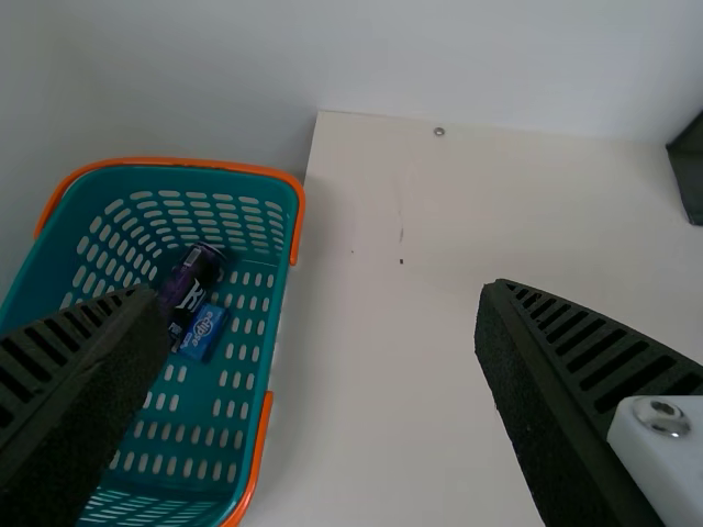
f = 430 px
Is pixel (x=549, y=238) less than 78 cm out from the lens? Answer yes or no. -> yes
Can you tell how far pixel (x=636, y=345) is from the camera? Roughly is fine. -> 8 cm
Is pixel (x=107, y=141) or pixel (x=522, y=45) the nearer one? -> pixel (x=522, y=45)
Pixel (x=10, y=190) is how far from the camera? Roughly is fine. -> 49 cm
